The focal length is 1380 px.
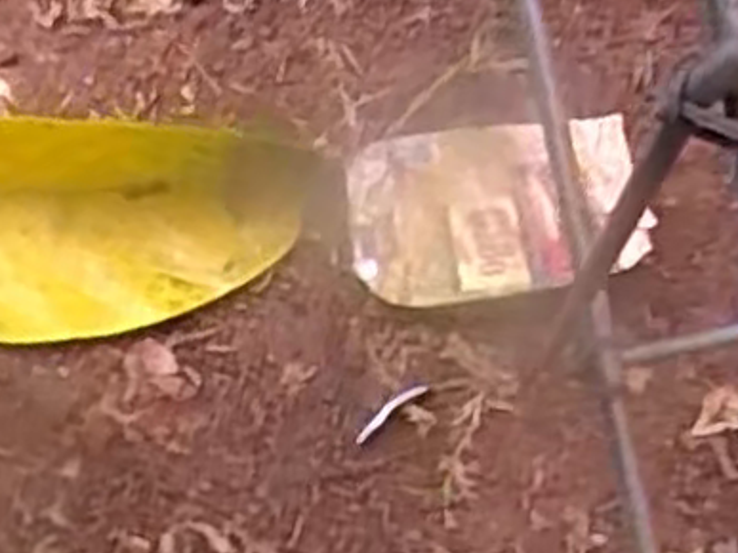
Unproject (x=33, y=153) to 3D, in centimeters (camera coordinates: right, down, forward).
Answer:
(-11.3, -4.1, 46.0)

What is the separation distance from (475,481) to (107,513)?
0.426 ft

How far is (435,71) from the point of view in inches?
21.06

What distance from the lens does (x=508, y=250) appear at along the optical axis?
497 mm

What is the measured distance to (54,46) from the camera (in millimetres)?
517

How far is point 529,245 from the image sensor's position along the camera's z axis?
498 mm

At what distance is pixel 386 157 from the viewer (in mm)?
512

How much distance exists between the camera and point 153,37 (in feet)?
1.708

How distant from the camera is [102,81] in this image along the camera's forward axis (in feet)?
1.712

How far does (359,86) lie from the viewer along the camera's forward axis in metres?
0.529

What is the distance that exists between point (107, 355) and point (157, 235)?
0.047 metres

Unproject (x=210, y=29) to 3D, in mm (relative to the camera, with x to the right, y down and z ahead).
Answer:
(-61, -95, 524)

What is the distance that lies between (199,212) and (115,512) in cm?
11.0

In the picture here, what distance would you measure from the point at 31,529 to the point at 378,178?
0.174 meters

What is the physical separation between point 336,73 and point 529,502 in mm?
177

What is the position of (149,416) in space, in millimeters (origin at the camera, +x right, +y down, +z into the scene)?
(-78, 50, 494)

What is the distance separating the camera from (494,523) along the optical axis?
0.492 meters

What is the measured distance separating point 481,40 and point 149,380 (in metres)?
0.183
